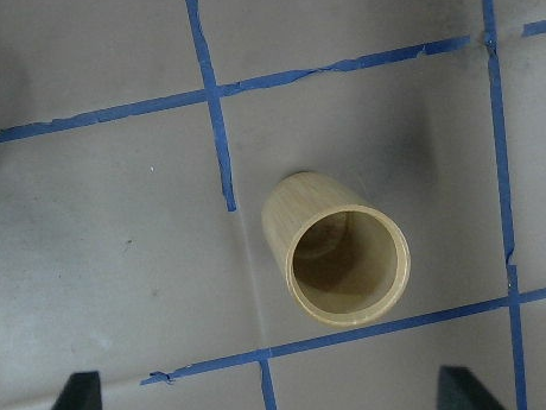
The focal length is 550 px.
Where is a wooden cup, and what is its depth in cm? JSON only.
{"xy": [340, 253], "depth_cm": 45.2}
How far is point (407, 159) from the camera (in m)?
0.471
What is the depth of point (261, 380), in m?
0.504
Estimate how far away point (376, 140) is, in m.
0.466
